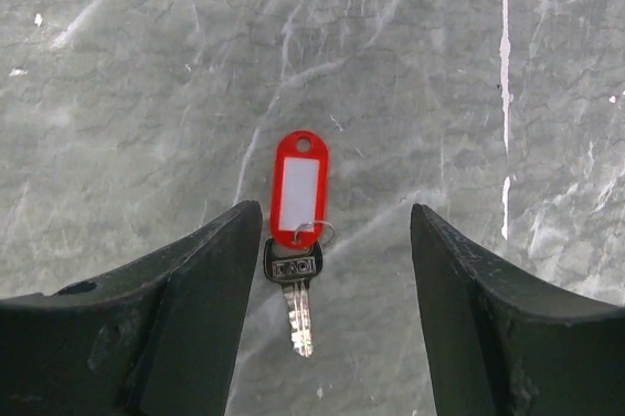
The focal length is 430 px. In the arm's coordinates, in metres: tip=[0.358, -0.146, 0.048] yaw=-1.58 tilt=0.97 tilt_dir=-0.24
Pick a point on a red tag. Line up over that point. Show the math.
Red tag: pixel (298, 209)
Spot straight below the gripper: (328, 211)
Gap right in the picture ≈ -0.014 m
Gap up in the picture ≈ 0.001 m
Picture right, in the arm's axes = (cos(yaw), sin(yaw)) = (cos(-1.58), sin(-1.58)) = (-0.009, -1.000)
Picture up, in the arm's axes = (-sin(yaw), cos(yaw)) = (1.000, -0.009)
Move = gap right · picture right + gap up · picture up = -0.014 · (-0.009, -1.000) + 0.001 · (1.000, -0.009) = (0.001, 0.014) m
Target = tip + move = (0.358, -0.146) + (0.001, 0.014) = (0.359, -0.132) m
Length of the move = √(0.001² + 0.014²) = 0.014 m
Already lined up (within 0.02 m)? 0.014 < 0.02, so yes
